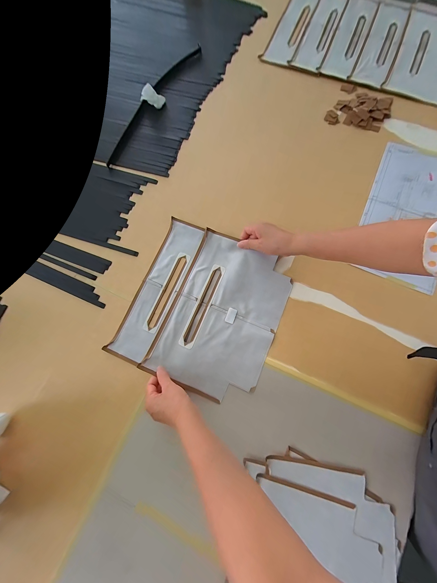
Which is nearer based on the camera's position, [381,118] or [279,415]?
[279,415]

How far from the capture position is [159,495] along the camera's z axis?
399mm

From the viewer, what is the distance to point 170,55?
64.0 cm

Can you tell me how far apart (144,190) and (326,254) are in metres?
0.464

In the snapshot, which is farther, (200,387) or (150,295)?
(150,295)

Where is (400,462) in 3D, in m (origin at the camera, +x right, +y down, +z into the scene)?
(0.341, 0.321, 0.401)

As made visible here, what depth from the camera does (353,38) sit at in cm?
61.6

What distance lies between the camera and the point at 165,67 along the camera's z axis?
0.636m

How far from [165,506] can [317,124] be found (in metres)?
0.977

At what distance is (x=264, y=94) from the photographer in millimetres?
689

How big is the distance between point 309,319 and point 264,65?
2.461ft

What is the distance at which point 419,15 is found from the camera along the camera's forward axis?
61.4cm

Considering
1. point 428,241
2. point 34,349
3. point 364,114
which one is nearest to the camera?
point 428,241

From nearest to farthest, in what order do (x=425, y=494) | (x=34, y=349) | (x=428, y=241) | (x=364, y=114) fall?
(x=428, y=241) → (x=425, y=494) → (x=34, y=349) → (x=364, y=114)

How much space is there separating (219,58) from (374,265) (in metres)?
0.735

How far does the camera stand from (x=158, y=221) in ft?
1.745

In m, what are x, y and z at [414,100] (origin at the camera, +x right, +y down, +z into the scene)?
(0.538, -0.522, 0.588)

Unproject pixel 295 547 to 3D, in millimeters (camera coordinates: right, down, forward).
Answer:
(76, 253, 212)

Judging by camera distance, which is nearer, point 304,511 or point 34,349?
point 304,511

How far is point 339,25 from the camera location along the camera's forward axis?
63.1 cm

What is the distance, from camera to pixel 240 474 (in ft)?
0.890

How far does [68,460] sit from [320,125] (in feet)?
3.381

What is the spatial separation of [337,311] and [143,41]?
3.164ft
